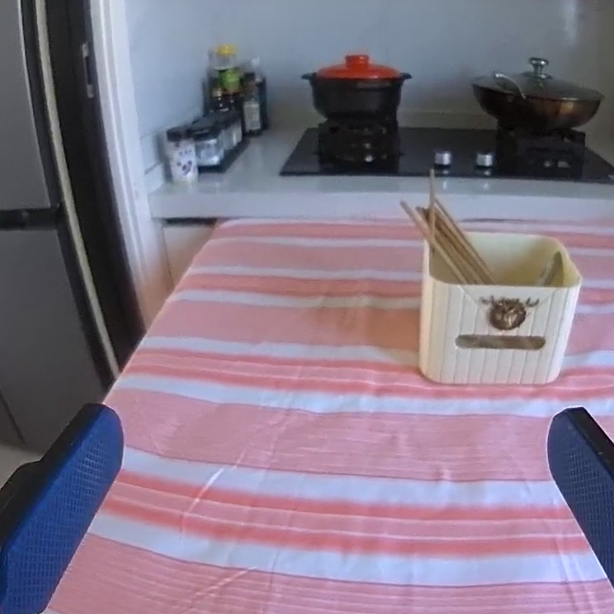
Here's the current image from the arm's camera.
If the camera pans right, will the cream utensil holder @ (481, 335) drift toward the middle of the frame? Yes
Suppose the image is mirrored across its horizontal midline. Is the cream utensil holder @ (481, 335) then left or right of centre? Right
